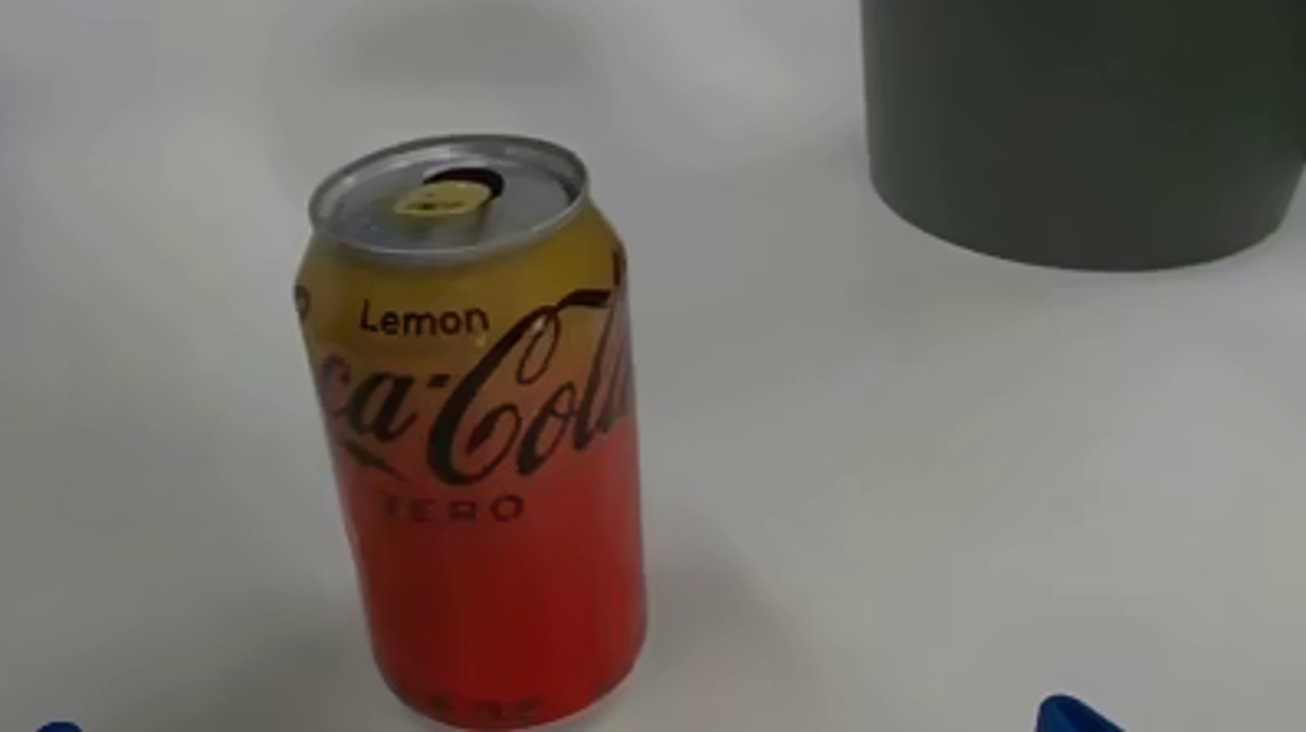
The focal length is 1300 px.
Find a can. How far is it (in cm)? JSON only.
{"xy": [467, 352], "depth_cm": 23.3}
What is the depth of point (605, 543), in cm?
27.4
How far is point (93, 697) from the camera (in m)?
0.307
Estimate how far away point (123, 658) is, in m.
0.318
